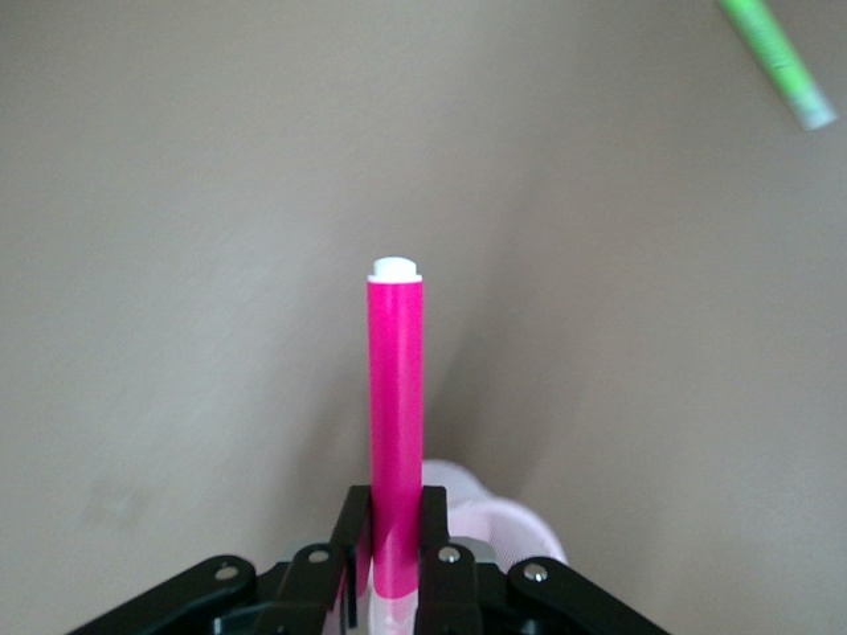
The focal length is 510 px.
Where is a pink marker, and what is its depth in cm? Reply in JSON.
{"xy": [395, 285], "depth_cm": 13.9}
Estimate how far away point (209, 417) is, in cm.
28.2
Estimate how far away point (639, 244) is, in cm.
34.7
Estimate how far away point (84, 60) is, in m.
0.27
